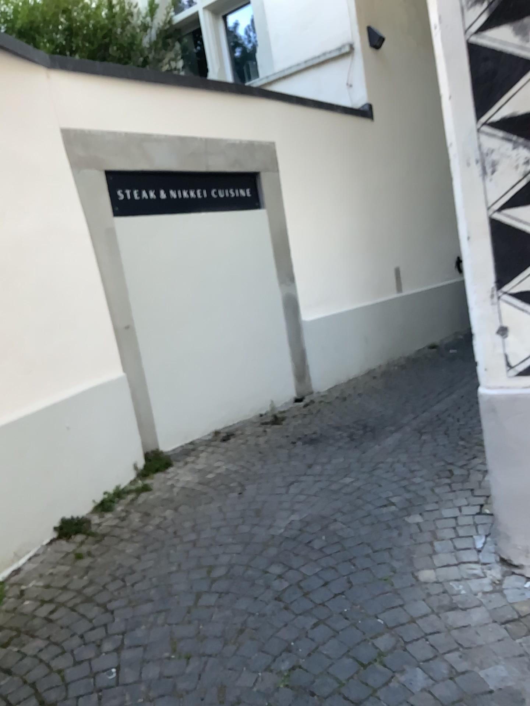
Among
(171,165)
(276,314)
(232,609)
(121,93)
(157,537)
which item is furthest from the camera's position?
(276,314)

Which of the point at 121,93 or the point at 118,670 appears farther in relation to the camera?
the point at 121,93

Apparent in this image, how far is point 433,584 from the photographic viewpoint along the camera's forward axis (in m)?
2.10

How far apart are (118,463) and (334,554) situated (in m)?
1.59

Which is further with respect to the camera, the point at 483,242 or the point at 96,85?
the point at 96,85

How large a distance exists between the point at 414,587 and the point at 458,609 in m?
0.18

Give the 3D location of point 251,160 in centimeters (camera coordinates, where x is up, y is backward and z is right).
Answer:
(147, -473, -10)

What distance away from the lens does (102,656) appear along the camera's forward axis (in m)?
1.97

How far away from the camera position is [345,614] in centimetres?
200

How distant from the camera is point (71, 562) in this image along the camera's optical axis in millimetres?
2604

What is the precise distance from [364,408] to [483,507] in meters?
1.98

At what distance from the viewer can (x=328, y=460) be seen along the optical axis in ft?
11.4

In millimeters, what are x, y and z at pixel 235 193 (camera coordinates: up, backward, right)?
(1192, -4656, -227)

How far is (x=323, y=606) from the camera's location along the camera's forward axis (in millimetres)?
2057

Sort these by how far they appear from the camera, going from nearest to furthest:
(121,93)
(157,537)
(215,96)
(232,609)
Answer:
(232,609)
(157,537)
(121,93)
(215,96)

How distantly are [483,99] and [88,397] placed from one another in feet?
7.96

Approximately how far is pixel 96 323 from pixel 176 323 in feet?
2.45

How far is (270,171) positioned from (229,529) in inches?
124

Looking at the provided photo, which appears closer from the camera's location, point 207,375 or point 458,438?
point 458,438

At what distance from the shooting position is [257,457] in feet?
12.1

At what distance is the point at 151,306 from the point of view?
13.0 feet

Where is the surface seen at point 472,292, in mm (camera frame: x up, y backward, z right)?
(179, -2010, 703)

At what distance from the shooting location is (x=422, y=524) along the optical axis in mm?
2514
